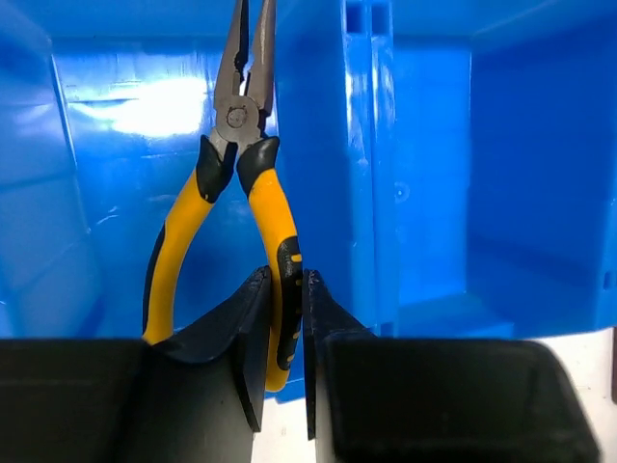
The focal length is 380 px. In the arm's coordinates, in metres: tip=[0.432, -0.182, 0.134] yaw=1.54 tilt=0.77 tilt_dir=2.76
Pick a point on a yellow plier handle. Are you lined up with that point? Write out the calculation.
Yellow plier handle: pixel (210, 176)
Going straight down, the gripper lands at: (287, 277)
Gap right in the image ≈ -0.029 m
Gap up in the image ≈ 0.039 m
Image right, in the arm's axes = (cos(yaw), sin(yaw)) = (cos(1.54), sin(1.54)) = (0.031, 1.000)
Image up, in the arm's axes = (-sin(yaw), cos(yaw)) = (-1.000, 0.031)
Move = gap right × image right + gap up × image up = -0.029 × (0.031, 1.000) + 0.039 × (-1.000, 0.031) = (-0.040, -0.028) m
New position = tip + move = (0.432, -0.182) + (-0.040, -0.028) = (0.392, -0.210) m
Length of the move = √((-0.040)² + (-0.028)²) = 0.049 m
Lined up (within 0.02 m)? 0.049 ≥ 0.02, so no
